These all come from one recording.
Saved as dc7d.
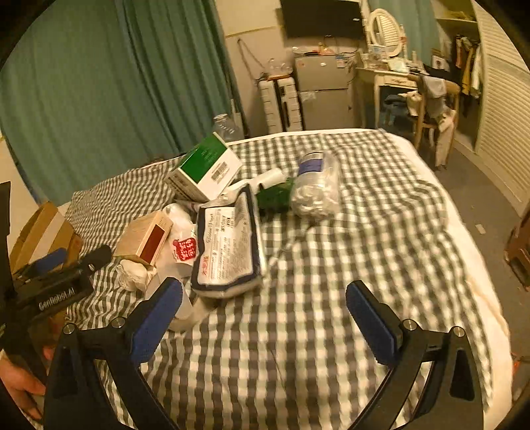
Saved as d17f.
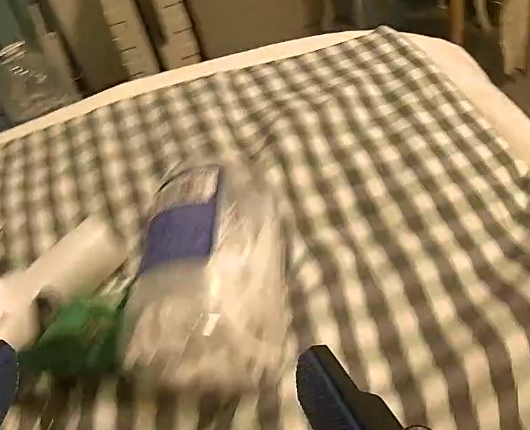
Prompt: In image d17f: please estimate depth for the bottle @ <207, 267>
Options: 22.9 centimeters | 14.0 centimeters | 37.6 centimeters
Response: 14.0 centimeters

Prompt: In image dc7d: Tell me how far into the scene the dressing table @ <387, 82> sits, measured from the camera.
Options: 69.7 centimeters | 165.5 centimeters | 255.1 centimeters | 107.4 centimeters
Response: 107.4 centimeters

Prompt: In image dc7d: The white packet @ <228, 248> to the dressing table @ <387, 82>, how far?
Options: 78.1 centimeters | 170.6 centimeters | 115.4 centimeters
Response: 170.6 centimeters

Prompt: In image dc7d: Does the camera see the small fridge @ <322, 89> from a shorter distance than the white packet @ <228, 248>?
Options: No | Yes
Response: No

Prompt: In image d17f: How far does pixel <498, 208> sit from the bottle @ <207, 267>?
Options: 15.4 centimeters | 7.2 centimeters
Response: 15.4 centimeters

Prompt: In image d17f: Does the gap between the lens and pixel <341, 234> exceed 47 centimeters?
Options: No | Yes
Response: No

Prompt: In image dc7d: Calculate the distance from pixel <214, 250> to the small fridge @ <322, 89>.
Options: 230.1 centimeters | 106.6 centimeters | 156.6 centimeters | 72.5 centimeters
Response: 156.6 centimeters

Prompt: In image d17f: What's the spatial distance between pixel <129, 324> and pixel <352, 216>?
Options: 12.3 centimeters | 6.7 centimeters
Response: 12.3 centimeters

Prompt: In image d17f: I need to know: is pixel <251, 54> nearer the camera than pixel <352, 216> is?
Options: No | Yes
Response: No

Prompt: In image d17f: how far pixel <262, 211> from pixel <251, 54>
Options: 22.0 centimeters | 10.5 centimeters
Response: 22.0 centimeters

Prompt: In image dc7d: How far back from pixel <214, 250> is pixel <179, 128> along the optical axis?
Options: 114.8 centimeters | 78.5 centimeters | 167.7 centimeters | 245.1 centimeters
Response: 167.7 centimeters

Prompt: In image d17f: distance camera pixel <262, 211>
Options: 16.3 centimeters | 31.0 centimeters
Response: 16.3 centimeters

